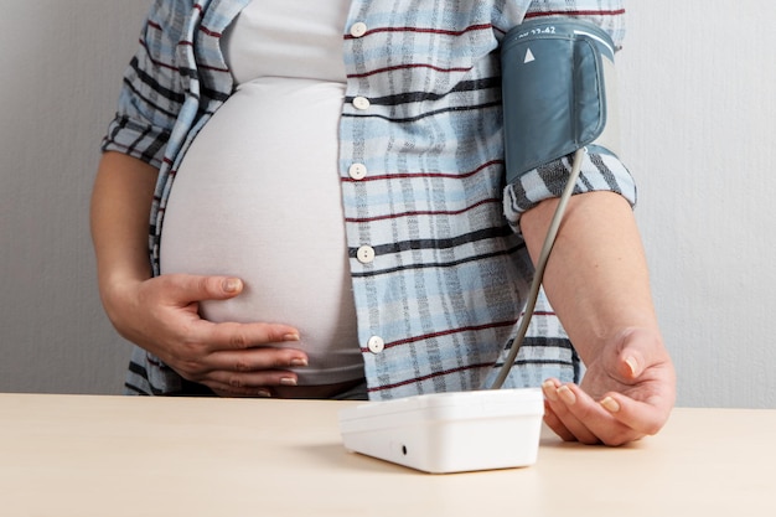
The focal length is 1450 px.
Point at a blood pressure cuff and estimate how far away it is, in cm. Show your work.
Position in the image: (557, 92)
Endpoints: (546, 163), (568, 19)
Apparent size = √((568 - 546)² + (163 - 19)²) = 146 px
Physical size ≈ 14.0 cm
Distance = focal length × physical size / apparent size = 1450 × 14.0 / 146 = 139.0 cm
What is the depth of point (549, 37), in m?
1.41
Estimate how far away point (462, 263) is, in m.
1.46
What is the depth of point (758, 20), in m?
1.74
